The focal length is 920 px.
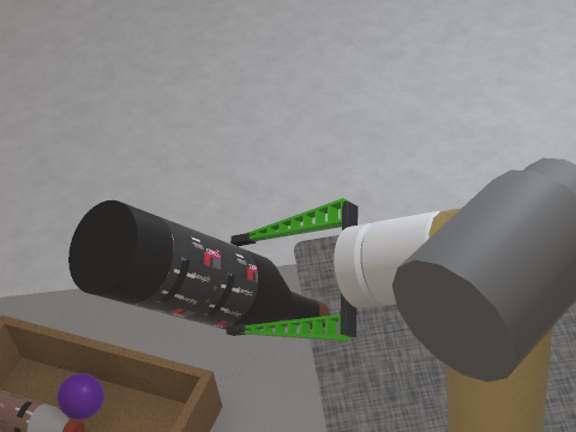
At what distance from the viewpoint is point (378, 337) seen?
47.19 inches

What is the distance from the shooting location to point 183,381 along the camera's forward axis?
1.114 meters

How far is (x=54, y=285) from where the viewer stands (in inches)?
99.04

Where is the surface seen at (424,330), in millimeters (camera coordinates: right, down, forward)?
(82, 69, 547)

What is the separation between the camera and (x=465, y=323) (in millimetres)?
511

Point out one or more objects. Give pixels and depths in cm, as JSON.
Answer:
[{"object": "ball", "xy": [81, 396], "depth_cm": 111.6}]

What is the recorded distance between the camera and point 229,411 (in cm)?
114.2

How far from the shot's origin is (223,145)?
2864 millimetres

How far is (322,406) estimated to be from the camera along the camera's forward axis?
3.718ft

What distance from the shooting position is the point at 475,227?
513mm

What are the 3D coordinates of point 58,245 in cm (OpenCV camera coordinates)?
(-64.7, 8.4, 262.3)
